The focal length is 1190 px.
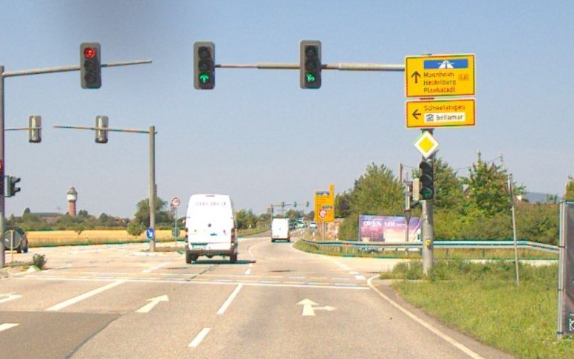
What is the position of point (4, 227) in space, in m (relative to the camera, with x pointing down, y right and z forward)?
(1.48, -9.16, 39.01)

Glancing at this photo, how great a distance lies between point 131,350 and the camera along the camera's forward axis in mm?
15260

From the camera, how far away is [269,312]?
73.5 ft

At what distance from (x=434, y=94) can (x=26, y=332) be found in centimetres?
2040

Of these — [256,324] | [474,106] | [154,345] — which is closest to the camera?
[154,345]

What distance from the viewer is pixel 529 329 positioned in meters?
17.3

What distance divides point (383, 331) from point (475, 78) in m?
17.7

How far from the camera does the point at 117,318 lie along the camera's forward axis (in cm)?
2061

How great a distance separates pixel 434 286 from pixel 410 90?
334 inches

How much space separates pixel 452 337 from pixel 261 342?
295cm

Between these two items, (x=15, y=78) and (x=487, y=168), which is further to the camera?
(x=487, y=168)

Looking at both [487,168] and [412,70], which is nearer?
[412,70]

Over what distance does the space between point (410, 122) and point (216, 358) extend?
22.2 metres

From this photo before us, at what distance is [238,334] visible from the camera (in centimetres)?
1786

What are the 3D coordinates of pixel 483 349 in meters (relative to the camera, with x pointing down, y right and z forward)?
(2.16, 2.63, 15.78)

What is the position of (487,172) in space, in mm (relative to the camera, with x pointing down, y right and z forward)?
(-432, 12644, 74816)

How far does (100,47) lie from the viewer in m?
38.5

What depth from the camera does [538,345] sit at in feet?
48.2

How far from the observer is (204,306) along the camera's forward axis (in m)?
23.8

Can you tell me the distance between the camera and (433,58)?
35.9 meters

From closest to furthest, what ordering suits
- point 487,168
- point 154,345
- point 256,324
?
point 154,345, point 256,324, point 487,168

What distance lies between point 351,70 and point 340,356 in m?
22.4

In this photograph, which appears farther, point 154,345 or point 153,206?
point 153,206
